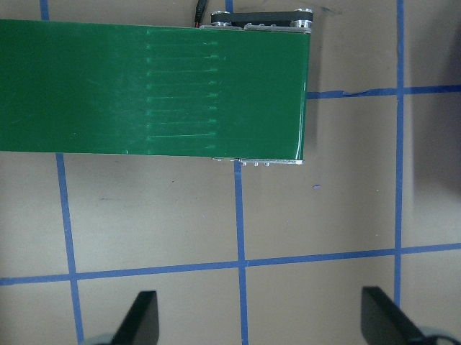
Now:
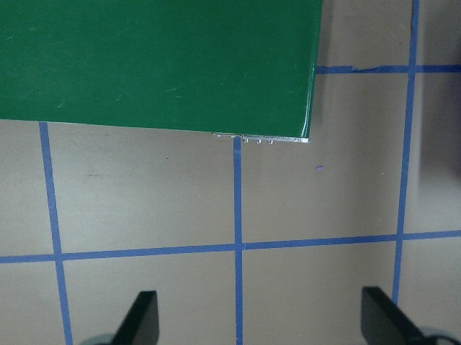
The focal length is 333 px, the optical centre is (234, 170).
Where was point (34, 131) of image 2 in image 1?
[51, 160]
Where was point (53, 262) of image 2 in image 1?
[68, 282]
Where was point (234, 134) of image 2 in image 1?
[232, 158]
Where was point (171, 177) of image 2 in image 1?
[177, 199]
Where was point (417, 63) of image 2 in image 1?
[405, 85]
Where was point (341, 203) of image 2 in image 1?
[338, 220]
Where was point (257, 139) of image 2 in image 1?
[254, 162]
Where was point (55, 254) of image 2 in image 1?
[70, 273]
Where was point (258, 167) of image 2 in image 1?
[258, 188]
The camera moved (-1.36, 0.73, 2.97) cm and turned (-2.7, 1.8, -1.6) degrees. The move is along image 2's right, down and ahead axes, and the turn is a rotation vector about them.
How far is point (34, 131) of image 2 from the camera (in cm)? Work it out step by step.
Match in image 1: (51, 160)
Lens distortion: small
With the camera's turn undone = (51, 160) rotated by (2.7, -1.8, 1.6) degrees = (37, 139)
Parallax in y = 139 - 131 = 8 px, too small to triangulate
Estimated depth: about 41.5 cm
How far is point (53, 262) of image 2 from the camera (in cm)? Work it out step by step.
Match in image 1: (68, 282)
Lens distortion: small
With the camera's turn undone = (68, 282) rotated by (2.7, -1.8, 1.6) degrees = (54, 262)
Parallax in x = 54 - 53 = 1 px, too small to triangulate
Estimated depth: about 45.0 cm
